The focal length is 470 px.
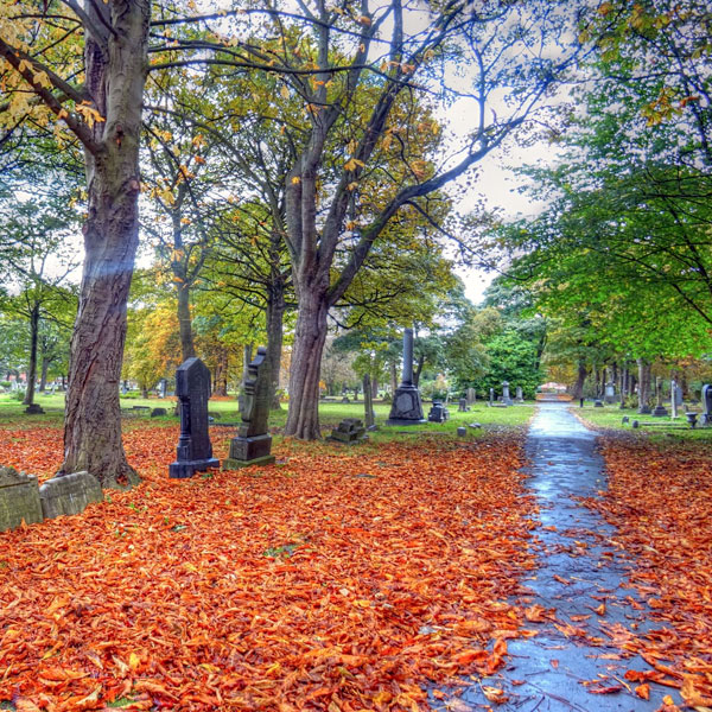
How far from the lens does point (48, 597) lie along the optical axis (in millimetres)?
3184

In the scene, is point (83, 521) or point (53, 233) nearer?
point (83, 521)

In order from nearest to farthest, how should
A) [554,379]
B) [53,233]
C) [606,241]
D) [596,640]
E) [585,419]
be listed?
1. [596,640]
2. [606,241]
3. [53,233]
4. [585,419]
5. [554,379]

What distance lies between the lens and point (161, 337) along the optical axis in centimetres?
3247

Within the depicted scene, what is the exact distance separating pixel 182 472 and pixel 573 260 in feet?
30.9

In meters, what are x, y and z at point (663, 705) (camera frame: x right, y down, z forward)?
(1.45, 1.64, 2.22)

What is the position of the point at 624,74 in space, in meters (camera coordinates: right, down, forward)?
(5.84, -6.13, 10.24)

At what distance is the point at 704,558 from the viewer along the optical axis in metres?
4.15

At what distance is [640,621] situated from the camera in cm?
307

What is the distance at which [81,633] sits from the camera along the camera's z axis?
2736 mm

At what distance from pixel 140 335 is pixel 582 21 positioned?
33.0 meters

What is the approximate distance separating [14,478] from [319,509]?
3.10 m

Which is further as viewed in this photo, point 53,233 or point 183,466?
point 53,233

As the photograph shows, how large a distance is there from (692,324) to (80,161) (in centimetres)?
1772

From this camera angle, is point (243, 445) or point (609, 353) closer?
point (243, 445)

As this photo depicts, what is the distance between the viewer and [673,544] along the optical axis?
4551 millimetres

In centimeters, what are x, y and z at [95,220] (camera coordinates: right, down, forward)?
(-325, -170, 589)

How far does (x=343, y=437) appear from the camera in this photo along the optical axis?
11.4m

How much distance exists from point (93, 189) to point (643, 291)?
39.0ft

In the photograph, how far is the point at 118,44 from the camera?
591cm

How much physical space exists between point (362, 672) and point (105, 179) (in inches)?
237

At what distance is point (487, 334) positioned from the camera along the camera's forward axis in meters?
32.5

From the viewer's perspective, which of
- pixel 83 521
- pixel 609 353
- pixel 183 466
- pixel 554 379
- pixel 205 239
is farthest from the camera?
pixel 554 379
